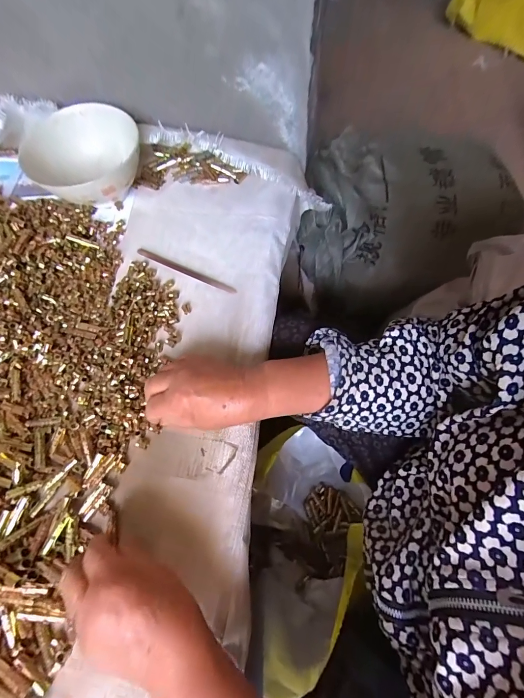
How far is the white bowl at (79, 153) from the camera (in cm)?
44.6
